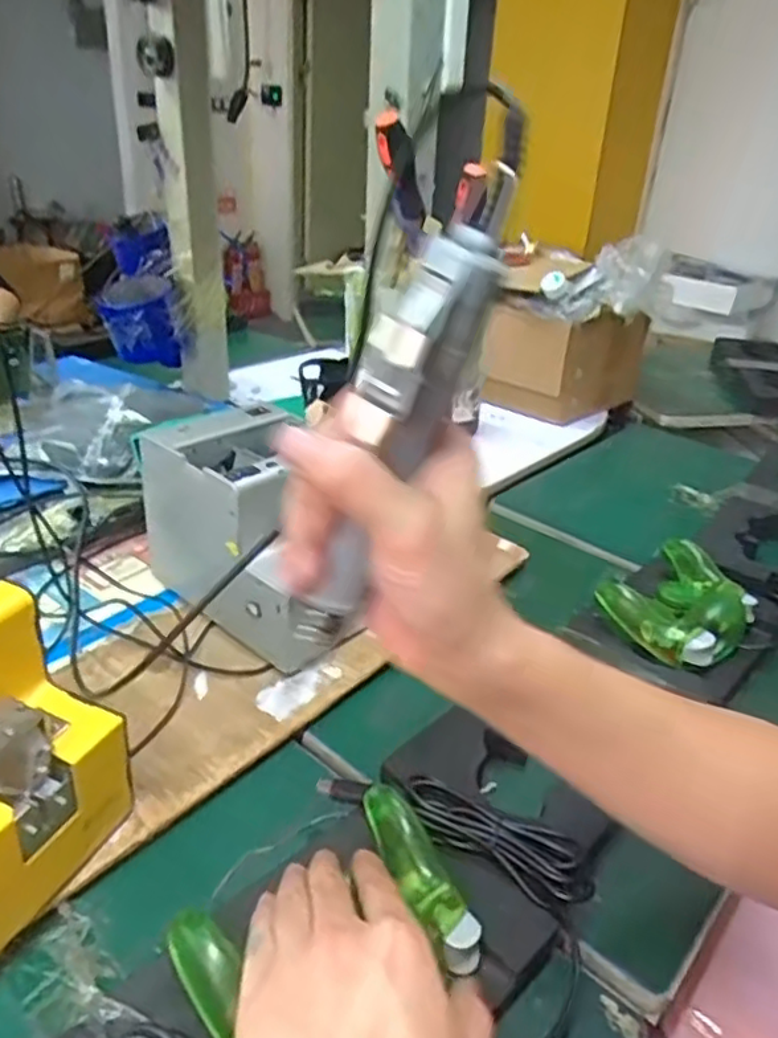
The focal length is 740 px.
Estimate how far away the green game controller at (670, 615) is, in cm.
62.9
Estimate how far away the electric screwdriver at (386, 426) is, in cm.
28.5
